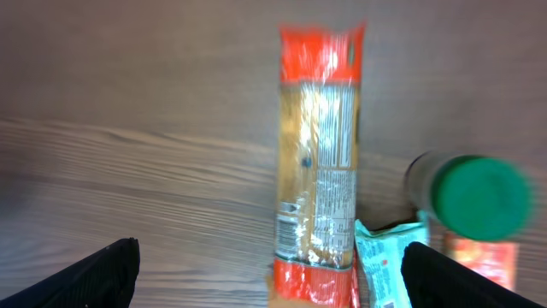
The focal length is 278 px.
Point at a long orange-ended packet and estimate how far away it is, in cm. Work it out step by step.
Position in the image: (316, 171)
Opposite edges: (278, 165), (357, 167)
Span in pixels = √((357 − 278)² + (167 − 165)²) = 79 px
True span ≈ 7.8 cm
Depth = focal length × true span / span in pixels = 278 × 7.8 / 79 = 27.4 cm
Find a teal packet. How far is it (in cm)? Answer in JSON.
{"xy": [389, 256], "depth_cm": 28.0}
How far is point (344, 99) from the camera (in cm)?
26.0
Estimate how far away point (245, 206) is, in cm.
32.1
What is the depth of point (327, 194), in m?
0.267
